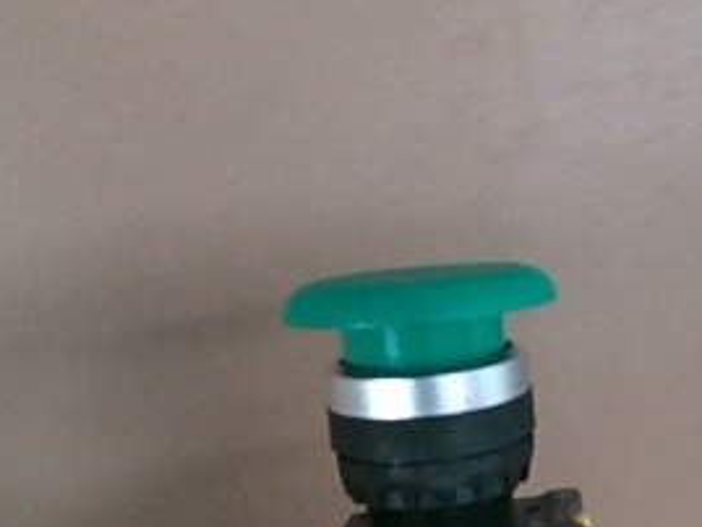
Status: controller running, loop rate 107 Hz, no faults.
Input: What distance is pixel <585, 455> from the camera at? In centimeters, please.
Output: 29.9 cm.
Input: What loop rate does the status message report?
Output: 107 Hz
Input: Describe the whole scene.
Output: A green mushroom-shaped push button with a silver ring and a black base stands in the lower part of the view. Behind it is a plain brownish-beige surface with soft shadows. Nothing else is clearly visible.
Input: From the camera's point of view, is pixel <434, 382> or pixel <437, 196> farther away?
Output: Pixel <437, 196>.
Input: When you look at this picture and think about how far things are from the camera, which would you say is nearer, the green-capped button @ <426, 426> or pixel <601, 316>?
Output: The green-capped button @ <426, 426>.
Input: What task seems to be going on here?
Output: Possibly approaching or pressing a push button
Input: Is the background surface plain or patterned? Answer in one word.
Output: Plain
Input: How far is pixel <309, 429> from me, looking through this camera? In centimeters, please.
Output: 30.5 cm.
